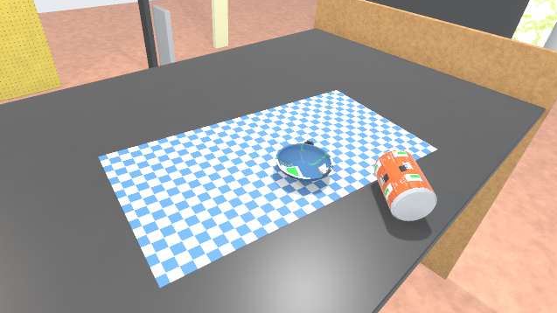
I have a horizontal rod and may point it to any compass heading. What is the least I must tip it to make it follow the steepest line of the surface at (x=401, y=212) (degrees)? 89°.
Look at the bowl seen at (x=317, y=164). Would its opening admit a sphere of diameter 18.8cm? No.
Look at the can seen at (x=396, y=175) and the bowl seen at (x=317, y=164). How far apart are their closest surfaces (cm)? 7.4cm.
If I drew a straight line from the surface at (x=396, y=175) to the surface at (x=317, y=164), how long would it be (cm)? 15.8cm.
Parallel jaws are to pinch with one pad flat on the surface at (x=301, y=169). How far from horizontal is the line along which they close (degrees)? 90°.
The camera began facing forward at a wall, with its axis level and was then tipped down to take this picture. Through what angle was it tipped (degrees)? 37°.
